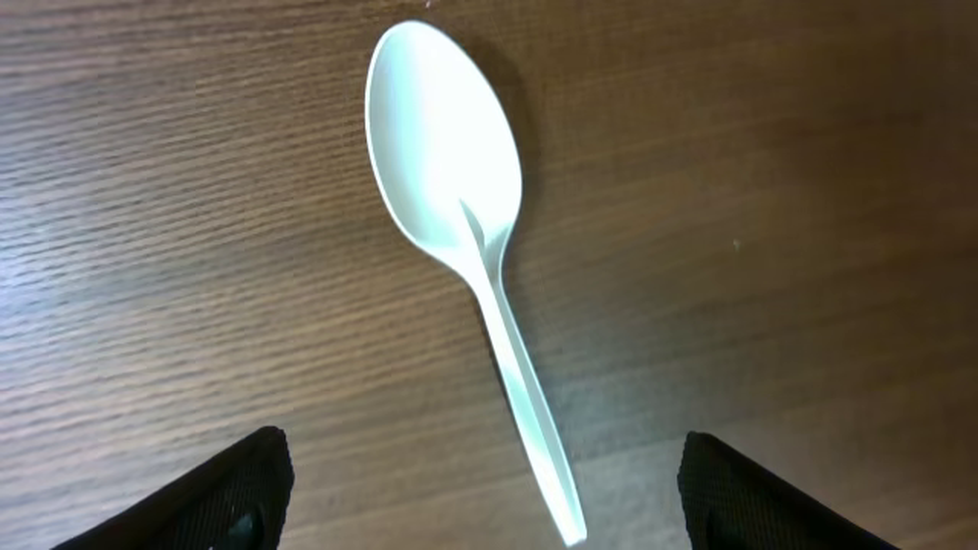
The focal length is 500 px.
Operator: Before grasping the white spoon, what lateral and vertical alignment move is needed?
[1] left: 1.2 centimetres, down: 5.0 centimetres
[2] left: 1.2 centimetres, up: 5.0 centimetres
Robot: 2
Operator: How much further along its pointing direction must the tool tip go to reach the level of the white spoon?
[1] 3.8 centimetres
[2] 9.5 centimetres
[3] 6.0 centimetres
Robot: 3
